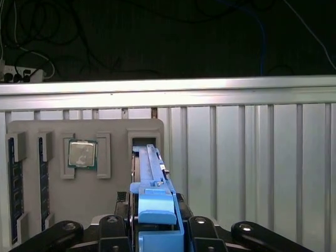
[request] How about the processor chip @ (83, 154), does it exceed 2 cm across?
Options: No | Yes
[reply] Yes
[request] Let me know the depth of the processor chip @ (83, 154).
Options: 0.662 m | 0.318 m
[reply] 0.318 m
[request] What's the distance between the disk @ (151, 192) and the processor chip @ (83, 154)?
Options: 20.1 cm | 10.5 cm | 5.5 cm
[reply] 20.1 cm
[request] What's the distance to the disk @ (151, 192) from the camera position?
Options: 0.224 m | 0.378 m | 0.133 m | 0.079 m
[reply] 0.133 m
